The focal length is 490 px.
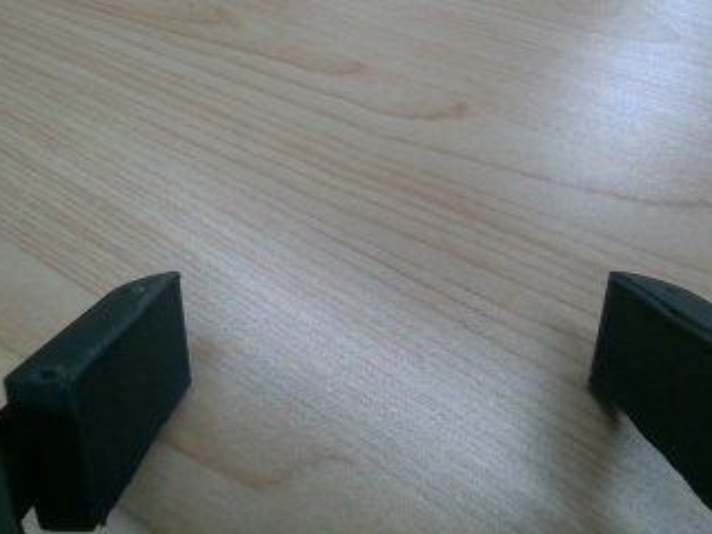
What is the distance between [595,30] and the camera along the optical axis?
15.3cm

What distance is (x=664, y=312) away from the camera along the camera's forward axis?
0.072 meters

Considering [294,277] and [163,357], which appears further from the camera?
[294,277]

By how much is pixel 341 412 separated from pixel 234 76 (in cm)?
10.2

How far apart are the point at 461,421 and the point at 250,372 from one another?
44mm

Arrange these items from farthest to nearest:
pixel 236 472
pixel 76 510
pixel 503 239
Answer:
pixel 503 239 → pixel 236 472 → pixel 76 510

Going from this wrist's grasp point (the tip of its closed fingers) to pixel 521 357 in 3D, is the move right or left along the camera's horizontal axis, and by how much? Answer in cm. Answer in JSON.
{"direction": "right", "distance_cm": 2.8}

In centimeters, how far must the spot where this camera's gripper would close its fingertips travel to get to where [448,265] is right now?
1.6

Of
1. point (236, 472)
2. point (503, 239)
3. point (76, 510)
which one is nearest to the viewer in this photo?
point (76, 510)

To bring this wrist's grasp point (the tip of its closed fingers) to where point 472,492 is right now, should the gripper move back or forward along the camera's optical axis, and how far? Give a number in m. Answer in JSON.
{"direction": "back", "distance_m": 0.022}

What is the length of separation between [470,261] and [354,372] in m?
0.038

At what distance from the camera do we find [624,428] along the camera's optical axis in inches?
3.80

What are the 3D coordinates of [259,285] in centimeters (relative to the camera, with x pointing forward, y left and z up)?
(11.1, 2.2, -0.4)

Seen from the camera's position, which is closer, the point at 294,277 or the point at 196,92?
the point at 294,277

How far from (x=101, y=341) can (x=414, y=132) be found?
0.097m

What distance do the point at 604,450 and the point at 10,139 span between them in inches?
6.47

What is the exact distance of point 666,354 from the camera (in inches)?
2.83

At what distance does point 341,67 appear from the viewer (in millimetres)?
144

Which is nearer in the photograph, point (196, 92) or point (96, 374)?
point (96, 374)

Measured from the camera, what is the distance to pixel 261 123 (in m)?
0.134

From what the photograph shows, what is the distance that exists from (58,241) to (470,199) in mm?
102

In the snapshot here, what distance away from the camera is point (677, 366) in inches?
2.76

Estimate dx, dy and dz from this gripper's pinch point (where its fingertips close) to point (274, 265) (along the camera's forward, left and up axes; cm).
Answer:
(0.1, 2.7, 0.7)

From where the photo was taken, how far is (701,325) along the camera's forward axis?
67mm

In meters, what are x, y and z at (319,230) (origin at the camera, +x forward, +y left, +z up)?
(0.118, 0.009, 0.009)

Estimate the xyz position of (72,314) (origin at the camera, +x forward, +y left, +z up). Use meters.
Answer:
(0.107, 0.064, -0.011)

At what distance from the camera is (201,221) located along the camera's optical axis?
0.119 meters
